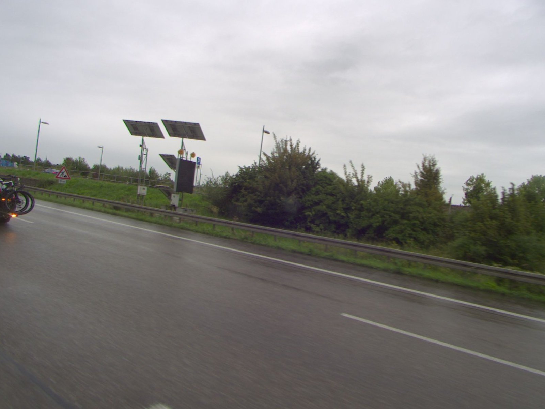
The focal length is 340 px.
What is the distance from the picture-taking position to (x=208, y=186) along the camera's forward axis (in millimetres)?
24982

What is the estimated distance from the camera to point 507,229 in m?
12.7

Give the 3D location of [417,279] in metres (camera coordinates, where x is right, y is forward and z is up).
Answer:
(4.86, 10.96, -2.43)

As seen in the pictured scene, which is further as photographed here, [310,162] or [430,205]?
[310,162]

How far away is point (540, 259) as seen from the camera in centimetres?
1284

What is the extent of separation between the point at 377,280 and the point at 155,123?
2082 centimetres

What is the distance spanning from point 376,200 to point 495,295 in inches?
320

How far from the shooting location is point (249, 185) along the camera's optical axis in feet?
69.8

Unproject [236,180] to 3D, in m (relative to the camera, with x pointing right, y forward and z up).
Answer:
(-2.35, 22.38, 1.53)

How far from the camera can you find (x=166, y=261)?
7.98 metres

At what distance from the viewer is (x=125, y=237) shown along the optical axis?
37.9ft

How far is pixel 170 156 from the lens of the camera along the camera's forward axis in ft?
75.0

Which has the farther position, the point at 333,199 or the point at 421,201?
the point at 333,199

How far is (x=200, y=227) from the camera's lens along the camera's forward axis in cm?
1791

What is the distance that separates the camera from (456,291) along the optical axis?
9.15m

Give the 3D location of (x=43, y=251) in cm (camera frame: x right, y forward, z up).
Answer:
(-498, 761, -98)

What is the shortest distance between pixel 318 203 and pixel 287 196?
6.27ft

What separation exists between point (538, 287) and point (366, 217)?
812 centimetres

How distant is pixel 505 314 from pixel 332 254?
671 centimetres

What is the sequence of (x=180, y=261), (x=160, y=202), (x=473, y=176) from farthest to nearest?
(x=473, y=176) > (x=160, y=202) > (x=180, y=261)

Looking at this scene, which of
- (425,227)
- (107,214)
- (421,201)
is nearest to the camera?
(425,227)

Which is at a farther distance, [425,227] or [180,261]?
[425,227]

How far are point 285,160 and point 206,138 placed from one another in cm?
574
